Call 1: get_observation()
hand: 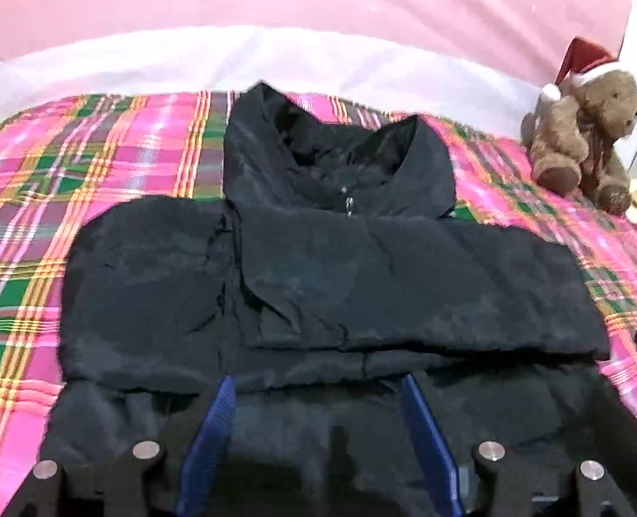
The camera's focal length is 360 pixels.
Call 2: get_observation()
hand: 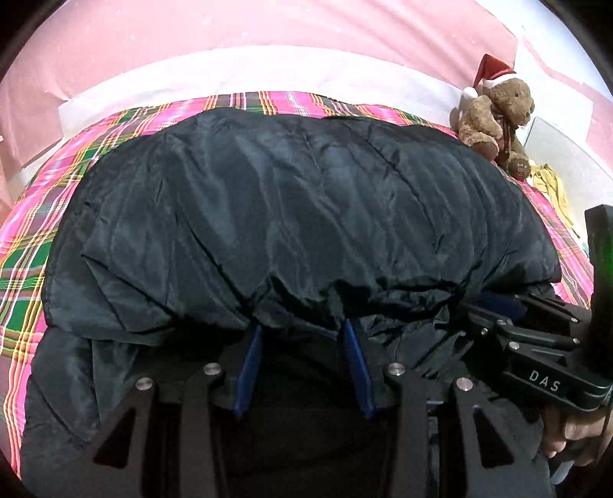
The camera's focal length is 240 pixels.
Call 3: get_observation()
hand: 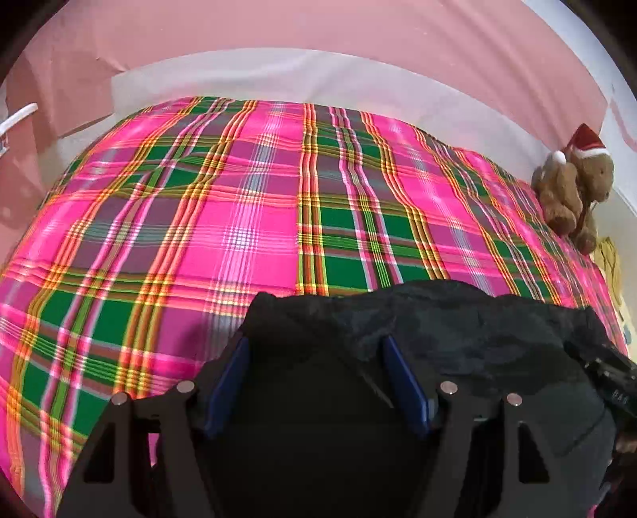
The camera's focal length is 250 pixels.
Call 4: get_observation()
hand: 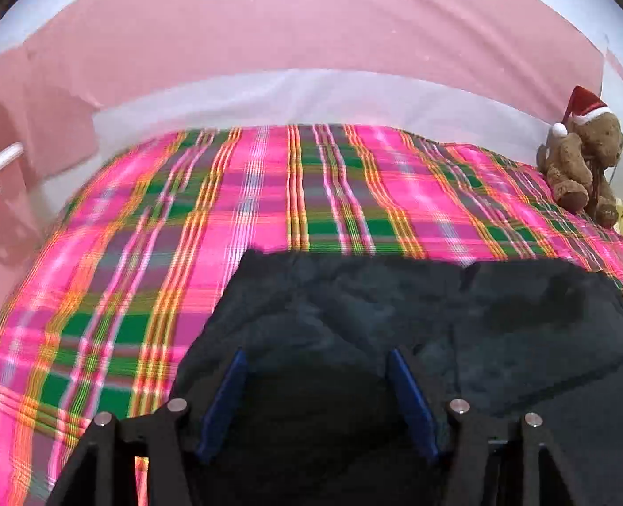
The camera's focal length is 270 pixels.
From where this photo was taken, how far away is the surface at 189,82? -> approximately 53.1 centimeters
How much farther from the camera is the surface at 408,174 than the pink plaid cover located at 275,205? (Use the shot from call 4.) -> approximately 10.4 centimeters
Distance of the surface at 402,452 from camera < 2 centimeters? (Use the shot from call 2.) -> no
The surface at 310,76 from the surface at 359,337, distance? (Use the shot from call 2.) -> approximately 70.1 centimeters
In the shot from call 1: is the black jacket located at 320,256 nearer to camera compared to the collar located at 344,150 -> yes
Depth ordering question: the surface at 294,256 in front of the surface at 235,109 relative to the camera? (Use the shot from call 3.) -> yes
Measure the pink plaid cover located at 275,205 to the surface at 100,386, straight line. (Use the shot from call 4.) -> approximately 29.7 centimeters
